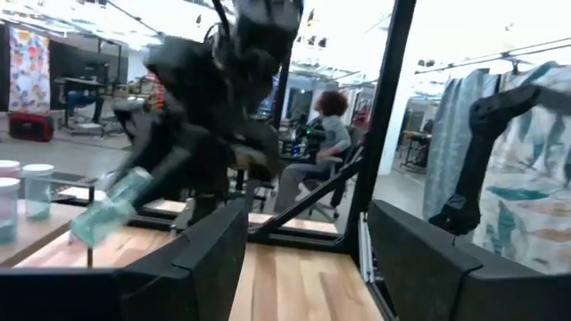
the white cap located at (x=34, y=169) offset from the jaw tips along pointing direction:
207 mm
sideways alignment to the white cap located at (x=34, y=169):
301 mm to the left
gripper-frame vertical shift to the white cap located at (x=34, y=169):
64 mm down
